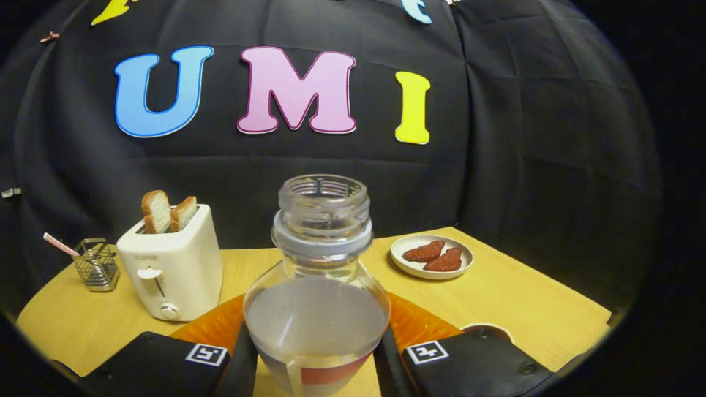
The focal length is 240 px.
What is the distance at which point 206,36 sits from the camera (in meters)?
0.434

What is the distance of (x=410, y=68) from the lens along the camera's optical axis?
0.766 metres

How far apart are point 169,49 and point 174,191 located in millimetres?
489

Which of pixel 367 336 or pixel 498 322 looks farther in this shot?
pixel 498 322

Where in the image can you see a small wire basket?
(96, 265)

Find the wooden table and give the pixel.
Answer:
(532, 308)

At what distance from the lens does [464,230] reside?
3.536 feet

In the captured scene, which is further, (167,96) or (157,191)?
(167,96)

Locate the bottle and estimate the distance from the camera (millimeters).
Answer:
(318,300), 85 millimeters

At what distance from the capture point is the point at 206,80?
474 millimetres

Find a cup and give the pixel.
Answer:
(487,330)

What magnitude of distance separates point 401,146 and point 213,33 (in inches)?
29.29

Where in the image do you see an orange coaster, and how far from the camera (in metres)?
(210, 325), 0.081 metres

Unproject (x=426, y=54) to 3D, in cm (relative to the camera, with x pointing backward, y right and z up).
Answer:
(-79.6, 33.7, 68.0)

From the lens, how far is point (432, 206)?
3.080 ft

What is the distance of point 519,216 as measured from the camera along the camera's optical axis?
88.2cm

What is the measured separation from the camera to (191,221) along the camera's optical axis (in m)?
0.295

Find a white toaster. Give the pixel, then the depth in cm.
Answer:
[171,269], 21.7 cm

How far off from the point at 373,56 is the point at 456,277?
2.600 ft

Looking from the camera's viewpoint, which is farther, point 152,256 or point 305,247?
point 152,256

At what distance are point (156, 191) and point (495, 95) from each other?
1.276m

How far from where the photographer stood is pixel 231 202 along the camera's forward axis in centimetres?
57.8

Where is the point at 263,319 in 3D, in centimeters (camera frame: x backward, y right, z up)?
(-8.3, -3.5, -5.8)
